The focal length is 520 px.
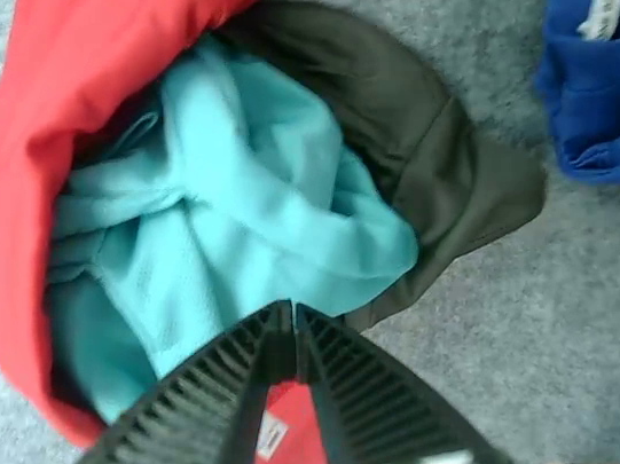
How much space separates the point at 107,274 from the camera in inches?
6.94

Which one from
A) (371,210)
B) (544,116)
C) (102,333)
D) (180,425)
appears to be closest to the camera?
(180,425)

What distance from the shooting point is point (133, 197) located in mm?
178

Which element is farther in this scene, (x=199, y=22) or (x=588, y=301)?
(x=588, y=301)

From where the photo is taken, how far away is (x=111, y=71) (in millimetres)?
169

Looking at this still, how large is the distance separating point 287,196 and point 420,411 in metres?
0.097

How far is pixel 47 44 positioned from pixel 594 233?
0.260 meters

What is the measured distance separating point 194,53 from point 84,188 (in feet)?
0.215

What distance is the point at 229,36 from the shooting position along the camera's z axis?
0.226 metres

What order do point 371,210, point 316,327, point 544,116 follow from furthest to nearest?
point 544,116 → point 371,210 → point 316,327

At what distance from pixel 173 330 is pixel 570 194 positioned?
0.180 m

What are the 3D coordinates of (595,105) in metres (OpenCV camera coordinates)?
(0.113, -0.050, 0.203)

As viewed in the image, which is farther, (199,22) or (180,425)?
(199,22)

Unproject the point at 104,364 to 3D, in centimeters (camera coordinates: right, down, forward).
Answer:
(-7.0, 4.5, 17.9)

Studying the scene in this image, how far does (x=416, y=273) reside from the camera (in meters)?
0.227

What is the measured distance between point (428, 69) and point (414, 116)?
2.2 centimetres

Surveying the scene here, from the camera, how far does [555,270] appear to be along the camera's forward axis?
23.9cm

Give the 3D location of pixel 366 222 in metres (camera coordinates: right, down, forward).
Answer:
(0.021, -0.003, 0.191)

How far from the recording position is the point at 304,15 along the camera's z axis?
239 millimetres

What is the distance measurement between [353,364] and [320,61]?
16.8cm

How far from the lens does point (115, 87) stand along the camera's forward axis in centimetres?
17.0

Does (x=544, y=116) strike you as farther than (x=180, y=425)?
Yes

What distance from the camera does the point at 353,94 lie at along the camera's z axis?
0.236 metres
